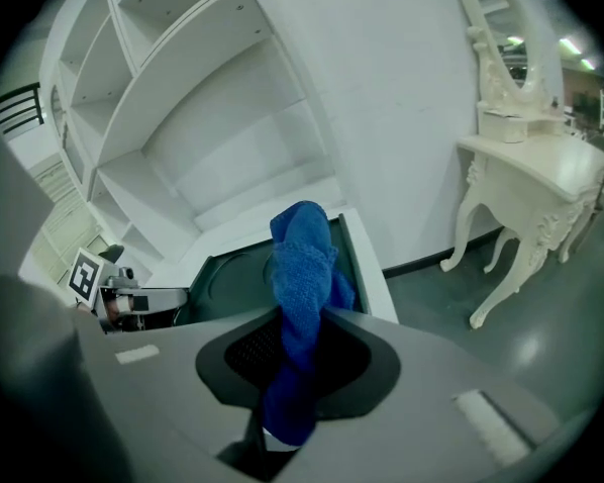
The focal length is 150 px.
Camera distance of the blue cloth near (301,264), in millimetres? It's roughly 93 mm from the lens.
What is the direct line distance between the blue cloth near (301,264) and the spot at pixel (427,234), in millimetres? Roughly 886 mm.
Camera-to-spot at pixel (174,173) range, in millimetres? It's about 535 mm away.
I need to know which is nearer the camera, the spot at pixel (189,200) or the spot at pixel (292,297). That would be the spot at pixel (292,297).
hey which is further back, the spot at pixel (207,129) or the spot at pixel (285,334) I'd go with the spot at pixel (207,129).
Camera distance of the spot at pixel (343,140), in millimetres? About 442 mm.
Estimate the real-world distance between the spot at pixel (189,200) and the spot at pixel (285,334). (Unit: millimetres) About 799 mm, straight-line.
